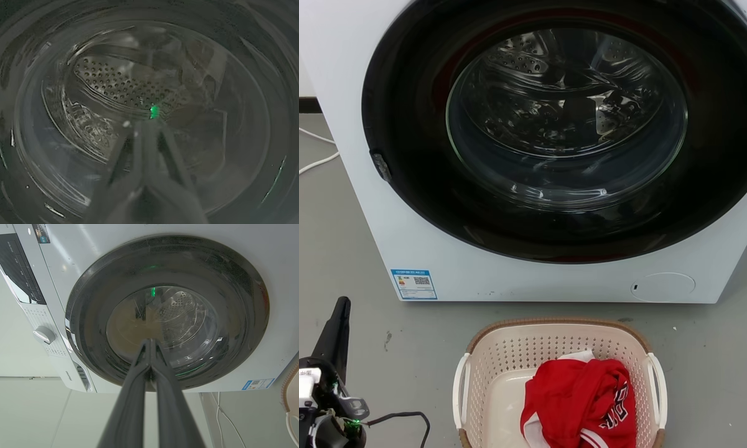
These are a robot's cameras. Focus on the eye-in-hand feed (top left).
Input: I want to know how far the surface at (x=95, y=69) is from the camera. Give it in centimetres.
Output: 45.1cm.
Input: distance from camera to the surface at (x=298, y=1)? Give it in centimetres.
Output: 31.9cm.
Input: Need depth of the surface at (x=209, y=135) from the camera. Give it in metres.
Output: 0.494m.
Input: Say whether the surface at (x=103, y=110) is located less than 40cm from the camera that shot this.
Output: No.
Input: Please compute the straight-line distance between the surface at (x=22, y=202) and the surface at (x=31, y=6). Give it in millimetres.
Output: 263mm.
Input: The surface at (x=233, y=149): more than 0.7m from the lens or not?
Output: No.
